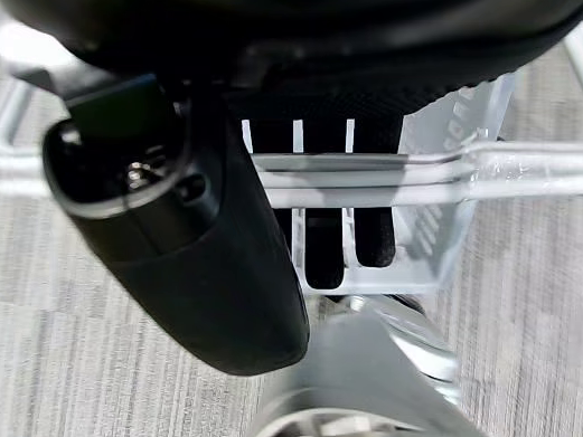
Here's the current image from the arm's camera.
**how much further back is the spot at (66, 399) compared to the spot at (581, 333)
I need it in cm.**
13.3 centimetres.

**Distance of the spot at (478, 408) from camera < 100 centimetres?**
Yes.

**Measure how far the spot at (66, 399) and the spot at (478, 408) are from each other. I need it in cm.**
78.8 centimetres.

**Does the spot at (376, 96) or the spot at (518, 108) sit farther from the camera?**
The spot at (518, 108).

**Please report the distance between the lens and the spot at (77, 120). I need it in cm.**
5.1 centimetres.

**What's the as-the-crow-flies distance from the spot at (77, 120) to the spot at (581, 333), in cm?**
75.9 centimetres.

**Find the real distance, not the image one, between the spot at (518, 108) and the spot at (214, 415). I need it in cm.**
80.9 centimetres.

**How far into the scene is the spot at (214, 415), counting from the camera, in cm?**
63.8 centimetres.

